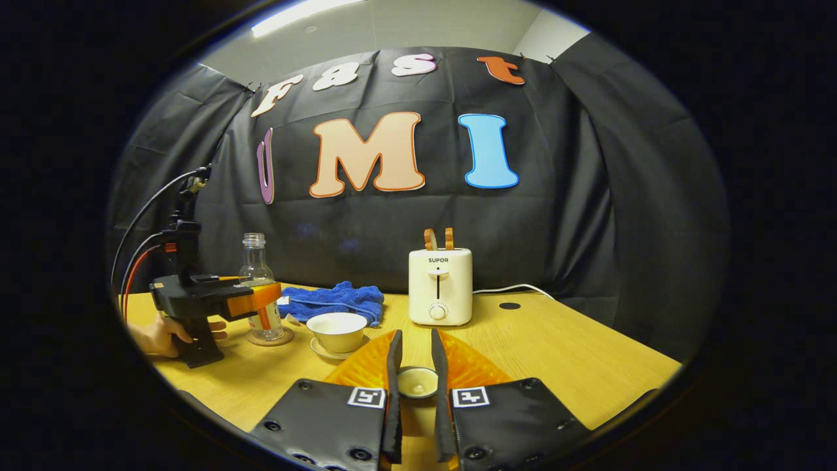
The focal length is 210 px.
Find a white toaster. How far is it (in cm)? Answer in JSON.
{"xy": [440, 286], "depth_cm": 38.1}
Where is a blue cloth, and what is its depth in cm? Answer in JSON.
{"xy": [344, 298], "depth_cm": 40.8}
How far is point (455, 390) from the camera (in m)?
0.06
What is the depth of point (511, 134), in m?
0.55
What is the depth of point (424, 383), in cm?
9.6
